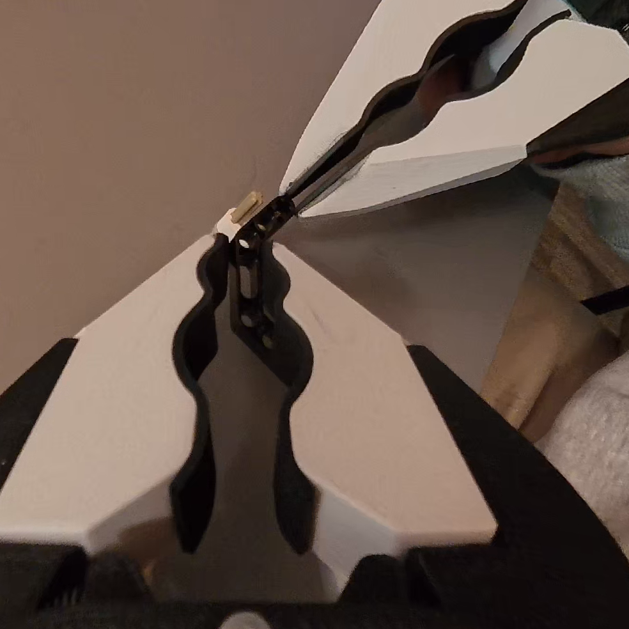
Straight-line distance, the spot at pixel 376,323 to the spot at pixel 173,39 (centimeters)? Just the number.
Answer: 15.3
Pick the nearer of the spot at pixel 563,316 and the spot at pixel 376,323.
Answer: spot at pixel 376,323
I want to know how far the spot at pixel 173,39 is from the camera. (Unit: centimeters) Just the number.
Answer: 18.8
